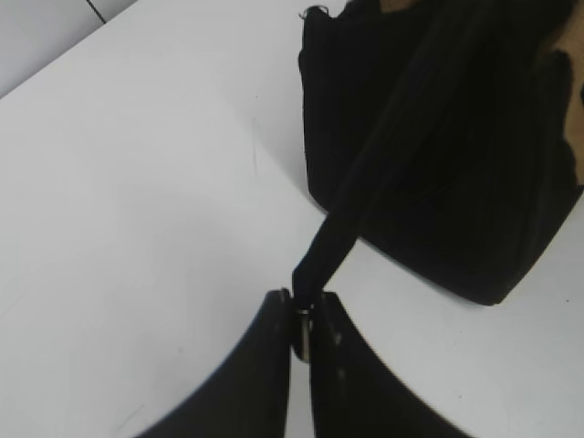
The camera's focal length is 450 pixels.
| the spot at pixel [224, 297] range from camera | 33.3 centimetres. |
| camera-to-spot at pixel [210, 294] distance | 33.6 centimetres. |
| less depth (the spot at pixel [537, 317] vs the spot at pixel [223, 99]) | The spot at pixel [537, 317]. |
| the spot at pixel [25, 235] depth value | 38.8 centimetres. |
| depth reading for the spot at pixel [125, 109] | 41.7 centimetres. |
| measured depth of the spot at pixel [130, 93] | 42.2 centimetres. |
